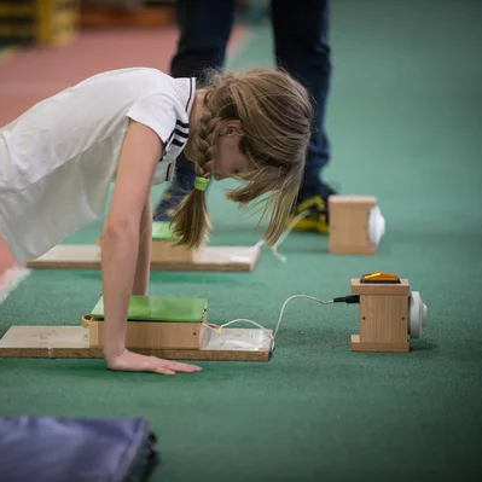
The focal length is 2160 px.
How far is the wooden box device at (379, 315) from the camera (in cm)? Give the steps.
Endpoints: (381, 283), (381, 351)
Actual span ≈ 16.9 cm
Span in pixels = 351 - 283 = 68 px
Distance = focal length * actual span / span in pixels = 2160 * 16.9 / 68 = 536.8 cm
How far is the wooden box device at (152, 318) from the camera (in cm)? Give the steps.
Endpoints: (82, 322), (206, 322)
Actual span ≈ 29.8 cm
Span in pixels = 206 - 82 = 124 px
Distance = focal length * actual span / span in pixels = 2160 * 29.8 / 124 = 519.1 cm
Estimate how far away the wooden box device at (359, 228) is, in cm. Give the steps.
Endpoints: (356, 195), (356, 254)
Actual span ≈ 19.7 cm
Span in pixels = 254 - 195 = 59 px
Distance = focal length * actual span / span in pixels = 2160 * 19.7 / 59 = 721.2 cm
